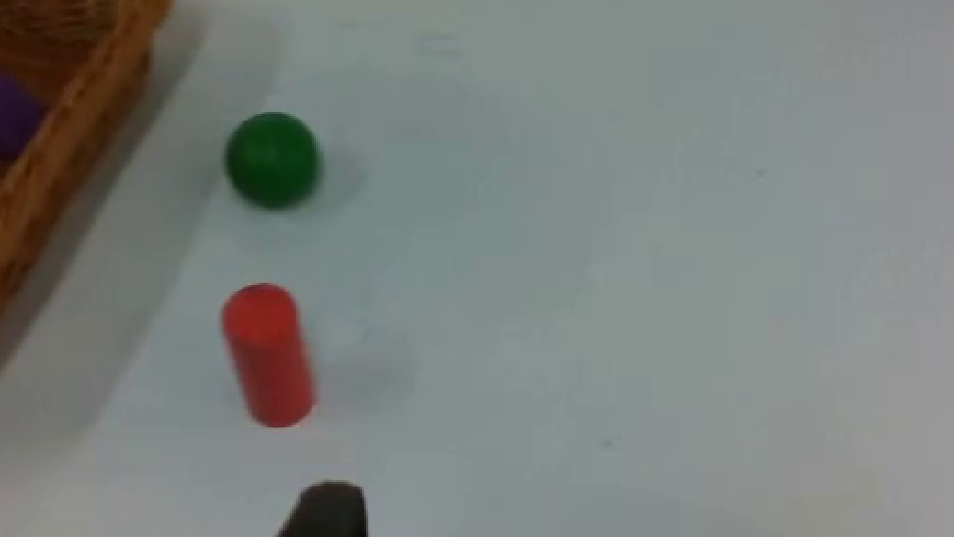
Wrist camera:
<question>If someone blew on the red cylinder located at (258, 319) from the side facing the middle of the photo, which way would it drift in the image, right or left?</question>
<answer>Left</answer>
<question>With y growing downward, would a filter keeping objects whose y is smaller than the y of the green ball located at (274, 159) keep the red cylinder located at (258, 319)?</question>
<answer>No</answer>
